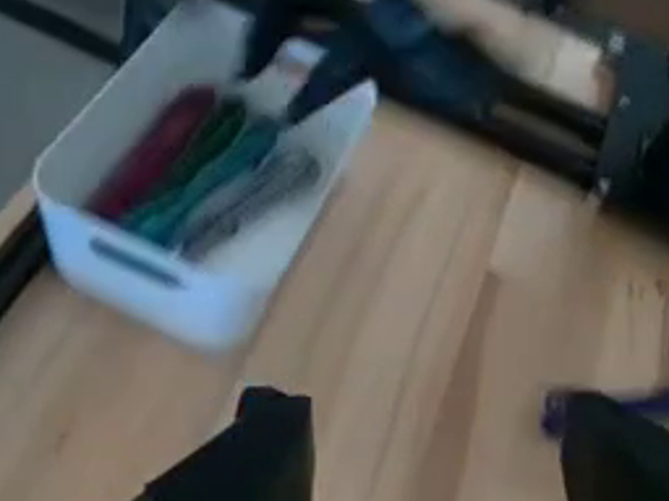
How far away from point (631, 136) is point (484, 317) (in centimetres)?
21.3

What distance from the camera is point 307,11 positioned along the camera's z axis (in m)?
0.43

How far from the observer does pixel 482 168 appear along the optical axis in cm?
64.4

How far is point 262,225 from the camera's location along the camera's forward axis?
1.822 ft

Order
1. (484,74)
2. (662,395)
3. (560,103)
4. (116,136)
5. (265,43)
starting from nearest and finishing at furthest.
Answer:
(484,74) < (265,43) < (116,136) < (662,395) < (560,103)

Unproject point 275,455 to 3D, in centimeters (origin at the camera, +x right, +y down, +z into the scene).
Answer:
(-0.6, 2.0, 8.2)

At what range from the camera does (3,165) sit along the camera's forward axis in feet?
5.29

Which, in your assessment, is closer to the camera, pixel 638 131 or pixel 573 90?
pixel 638 131

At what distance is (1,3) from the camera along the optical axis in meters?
1.87

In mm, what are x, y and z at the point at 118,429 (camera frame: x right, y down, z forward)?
(-115, 97, 457)

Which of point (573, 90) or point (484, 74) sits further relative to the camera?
point (573, 90)

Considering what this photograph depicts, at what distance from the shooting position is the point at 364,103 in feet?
1.78

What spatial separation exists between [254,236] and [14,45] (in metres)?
1.46

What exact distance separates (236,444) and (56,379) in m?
0.41

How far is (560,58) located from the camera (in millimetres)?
742

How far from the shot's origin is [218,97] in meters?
0.58

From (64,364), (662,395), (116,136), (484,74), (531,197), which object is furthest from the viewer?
(531,197)

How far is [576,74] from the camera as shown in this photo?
734 mm

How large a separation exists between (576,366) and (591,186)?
167mm

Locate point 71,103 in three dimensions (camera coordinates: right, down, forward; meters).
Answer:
(-0.525, -0.295, 1.743)

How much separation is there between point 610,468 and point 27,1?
201.1 cm

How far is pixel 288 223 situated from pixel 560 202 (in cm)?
21.8

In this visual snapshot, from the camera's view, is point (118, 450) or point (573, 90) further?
point (573, 90)
